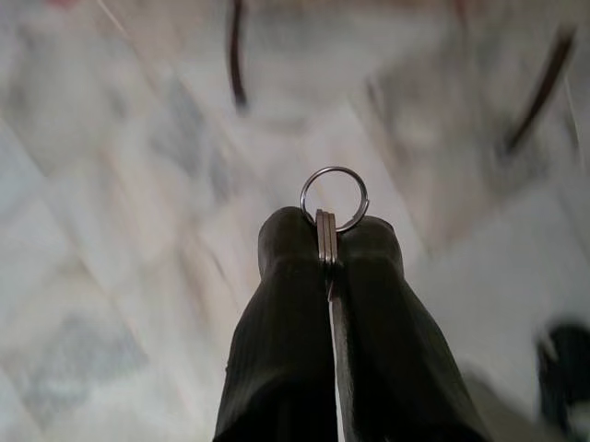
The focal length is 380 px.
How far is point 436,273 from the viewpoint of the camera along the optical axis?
61.5cm

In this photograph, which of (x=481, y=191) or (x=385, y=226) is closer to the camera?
(x=385, y=226)

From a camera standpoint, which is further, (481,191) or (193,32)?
(193,32)

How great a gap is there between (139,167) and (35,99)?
31.4 centimetres

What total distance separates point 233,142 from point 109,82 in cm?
32.3

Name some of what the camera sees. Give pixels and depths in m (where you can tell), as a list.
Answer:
- flat keys [326, 241]: 0.085 m
- key ring [334, 198]

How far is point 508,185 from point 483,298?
0.623 ft

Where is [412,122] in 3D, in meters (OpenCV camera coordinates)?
(0.204, -0.172, 0.653)

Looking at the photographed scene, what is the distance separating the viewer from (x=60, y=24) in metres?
0.82

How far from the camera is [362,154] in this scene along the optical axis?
0.66 metres

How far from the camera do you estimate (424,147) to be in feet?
2.11

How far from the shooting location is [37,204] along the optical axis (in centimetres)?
78.1

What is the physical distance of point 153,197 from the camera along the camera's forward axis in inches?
28.22

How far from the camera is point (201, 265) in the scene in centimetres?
68.3

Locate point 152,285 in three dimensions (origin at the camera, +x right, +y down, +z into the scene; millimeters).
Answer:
(-264, 121, 695)

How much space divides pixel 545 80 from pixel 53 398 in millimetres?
961

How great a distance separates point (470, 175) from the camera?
0.62 meters

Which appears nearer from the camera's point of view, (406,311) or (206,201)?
(406,311)
